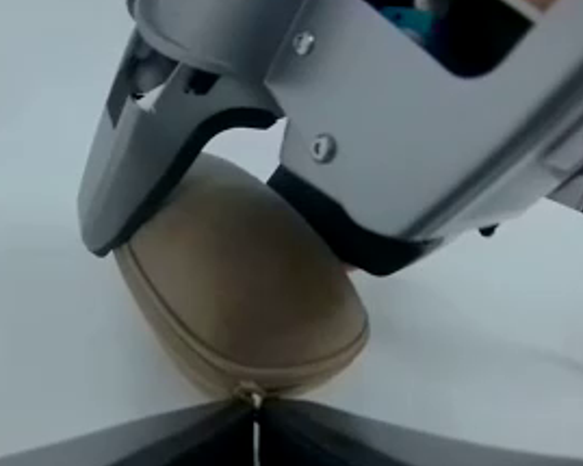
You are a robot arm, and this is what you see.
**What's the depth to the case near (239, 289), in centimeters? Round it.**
10 centimeters

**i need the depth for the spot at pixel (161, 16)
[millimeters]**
86 millimeters

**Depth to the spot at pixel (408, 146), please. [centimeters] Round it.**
7 centimeters

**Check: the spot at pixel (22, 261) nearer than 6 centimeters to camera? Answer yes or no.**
no

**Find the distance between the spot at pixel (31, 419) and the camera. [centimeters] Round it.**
9 centimeters

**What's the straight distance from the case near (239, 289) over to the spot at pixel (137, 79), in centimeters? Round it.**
9 centimeters

